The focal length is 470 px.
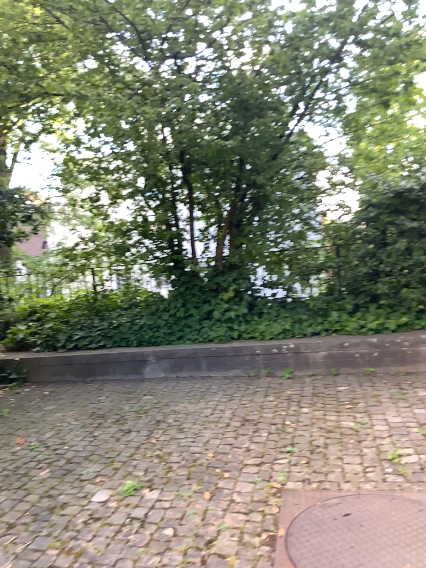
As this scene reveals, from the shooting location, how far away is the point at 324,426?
11.2 ft

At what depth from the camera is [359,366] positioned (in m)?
4.55

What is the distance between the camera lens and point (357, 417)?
3.51 meters

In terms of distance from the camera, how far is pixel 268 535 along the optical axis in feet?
7.17

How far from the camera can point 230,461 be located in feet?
9.78

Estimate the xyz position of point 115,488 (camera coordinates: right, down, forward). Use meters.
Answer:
(-0.56, 1.22, 2.71)

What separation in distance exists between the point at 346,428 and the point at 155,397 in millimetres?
1803

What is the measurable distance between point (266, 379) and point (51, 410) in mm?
2054

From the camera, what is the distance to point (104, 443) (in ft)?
11.1

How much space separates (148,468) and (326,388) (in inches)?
76.5

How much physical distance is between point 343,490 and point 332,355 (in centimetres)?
229

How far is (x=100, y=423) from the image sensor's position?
379 cm

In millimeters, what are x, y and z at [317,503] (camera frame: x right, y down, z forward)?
(544, 1167, 2420)

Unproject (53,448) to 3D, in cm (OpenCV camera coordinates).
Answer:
(-113, 122, 334)

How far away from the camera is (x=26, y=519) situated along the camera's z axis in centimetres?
242

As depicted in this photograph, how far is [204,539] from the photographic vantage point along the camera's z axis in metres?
2.18
